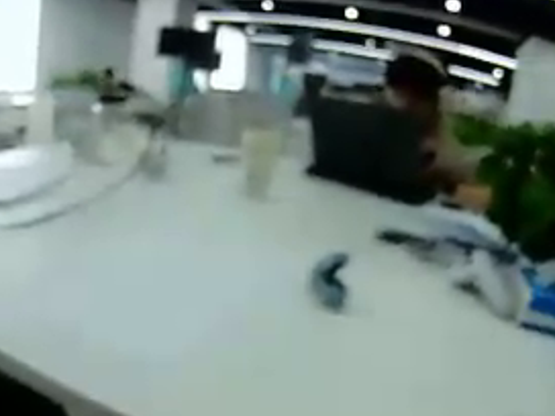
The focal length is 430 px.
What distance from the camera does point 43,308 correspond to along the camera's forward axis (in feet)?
1.172

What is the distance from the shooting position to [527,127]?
0.591 metres

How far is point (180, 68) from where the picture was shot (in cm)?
444.7

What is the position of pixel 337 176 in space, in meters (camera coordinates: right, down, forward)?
(0.157, -0.085, 1.131)

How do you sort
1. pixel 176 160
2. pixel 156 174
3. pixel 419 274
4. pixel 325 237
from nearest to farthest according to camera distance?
pixel 419 274 < pixel 325 237 < pixel 156 174 < pixel 176 160

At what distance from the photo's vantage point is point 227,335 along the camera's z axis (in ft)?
1.209

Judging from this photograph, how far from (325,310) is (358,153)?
2.289 feet

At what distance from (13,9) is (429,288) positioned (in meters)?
5.735

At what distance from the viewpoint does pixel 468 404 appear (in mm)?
315

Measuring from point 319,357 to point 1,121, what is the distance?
4.930m

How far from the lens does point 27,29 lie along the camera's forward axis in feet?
14.948

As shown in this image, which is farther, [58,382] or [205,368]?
[205,368]

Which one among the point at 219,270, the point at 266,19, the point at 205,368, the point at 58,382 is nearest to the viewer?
the point at 58,382

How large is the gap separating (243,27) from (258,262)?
5.851 meters

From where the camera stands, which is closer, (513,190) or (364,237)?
(513,190)

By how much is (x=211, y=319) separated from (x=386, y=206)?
0.665 meters

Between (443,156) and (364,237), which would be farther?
(443,156)

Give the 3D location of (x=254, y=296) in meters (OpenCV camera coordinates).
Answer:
(-0.024, 0.093, 0.448)

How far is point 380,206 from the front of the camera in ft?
3.150

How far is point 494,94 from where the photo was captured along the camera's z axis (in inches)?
223.39

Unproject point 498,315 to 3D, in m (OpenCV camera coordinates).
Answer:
(0.291, 0.126, 0.500)

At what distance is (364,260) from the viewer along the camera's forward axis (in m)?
0.614

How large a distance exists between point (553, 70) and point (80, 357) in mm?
6322
